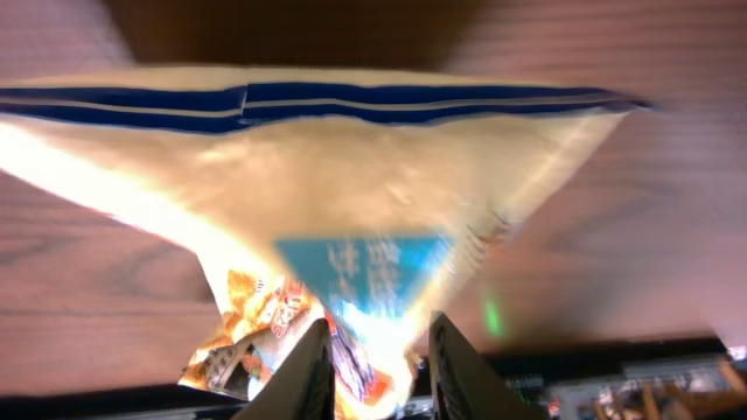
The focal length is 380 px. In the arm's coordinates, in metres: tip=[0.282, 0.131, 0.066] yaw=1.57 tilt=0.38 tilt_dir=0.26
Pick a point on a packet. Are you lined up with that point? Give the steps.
Packet: at (339, 180)
Going straight down, the gripper lands at: (349, 153)
Gap right in the picture ≈ -0.005 m
Gap up in the picture ≈ -0.012 m
Picture right, in the arm's axes = (cos(yaw), sin(yaw)) = (cos(1.57), sin(1.57)) = (0.001, 1.000)
Picture up, in the arm's axes = (-sin(yaw), cos(yaw)) = (-1.000, 0.001)
Move = gap right · picture right + gap up · picture up = -0.005 · (0.001, 1.000) + (-0.012) · (-1.000, 0.001) = (0.012, -0.005) m
New position = tip + move = (0.282, 0.131) + (0.012, -0.005) = (0.294, 0.126) m
Distance to move = √(0.012² + (-0.005)²) = 0.013 m
Lined up (within 0.02 m)? 0.013 < 0.02, so yes
